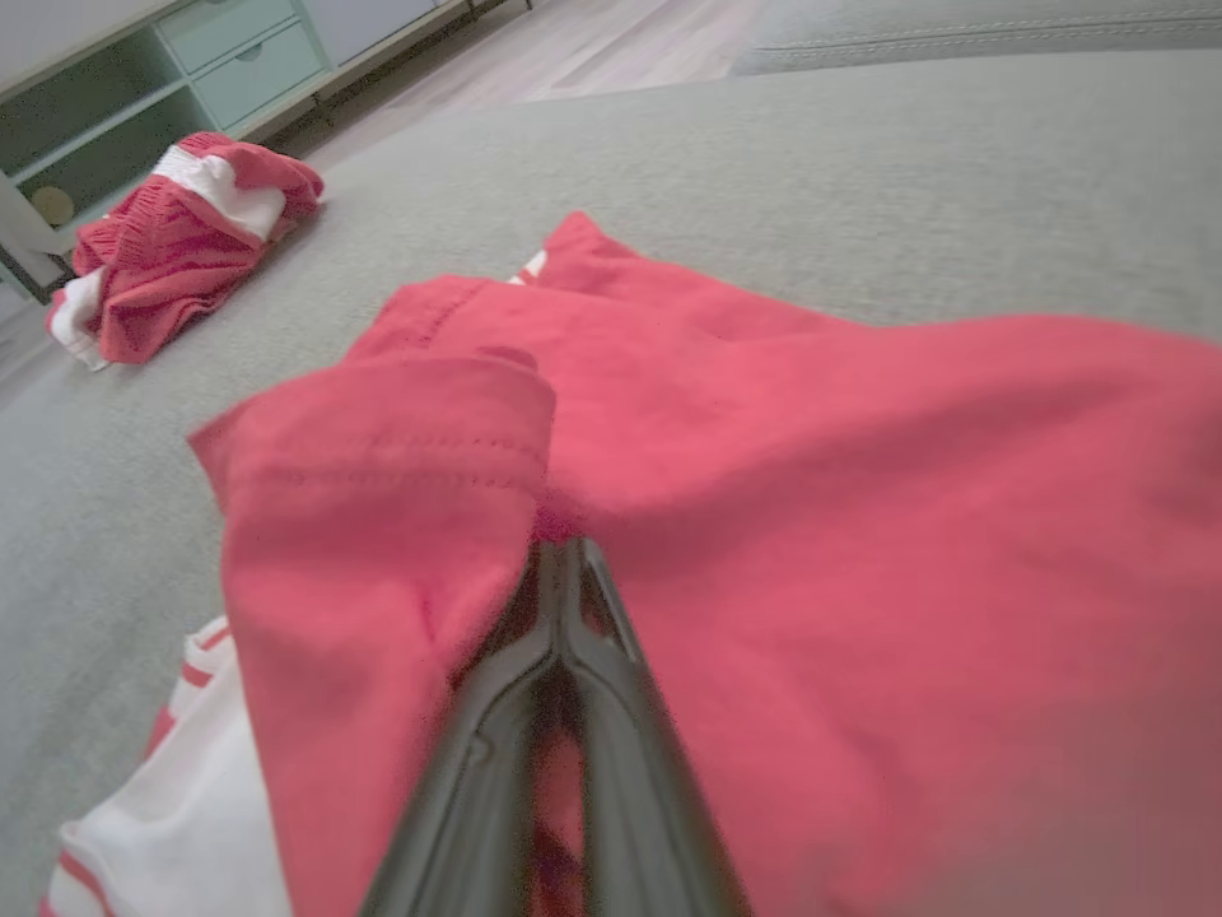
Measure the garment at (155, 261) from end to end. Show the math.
Actual span: about 14.7 cm
Edge pixels: (64, 344), (277, 152)
Apparent span = sqrt((277 - 64)^2 + (344 - 152)^2) = 287 px
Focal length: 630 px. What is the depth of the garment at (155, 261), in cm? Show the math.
Depth = focal length * actual span / apparent span = 630 * 14.7 / 287 = 32.3 cm
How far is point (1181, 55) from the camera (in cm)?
19.3
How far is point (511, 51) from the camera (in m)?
2.052
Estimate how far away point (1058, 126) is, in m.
0.179
